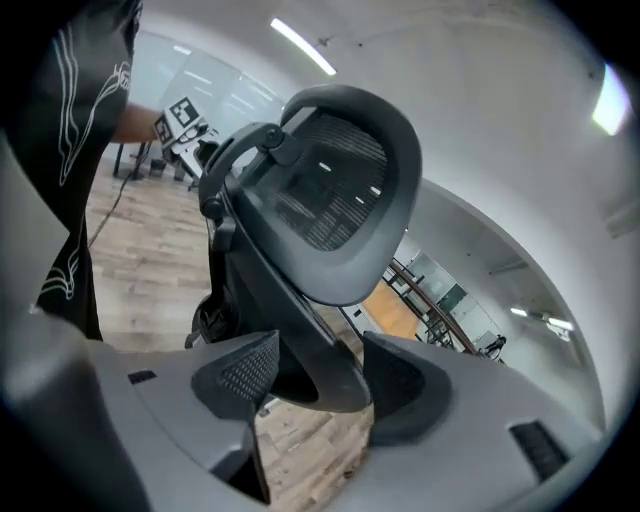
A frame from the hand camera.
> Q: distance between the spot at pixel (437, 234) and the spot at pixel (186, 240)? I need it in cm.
671.6 centimetres
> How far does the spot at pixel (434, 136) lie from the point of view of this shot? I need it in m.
1.599 metres
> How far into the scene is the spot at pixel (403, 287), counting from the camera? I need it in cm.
564.7 centimetres
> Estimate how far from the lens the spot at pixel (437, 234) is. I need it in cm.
469.9 centimetres
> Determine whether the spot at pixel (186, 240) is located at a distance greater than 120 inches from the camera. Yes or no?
no
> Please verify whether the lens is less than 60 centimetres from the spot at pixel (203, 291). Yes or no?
no
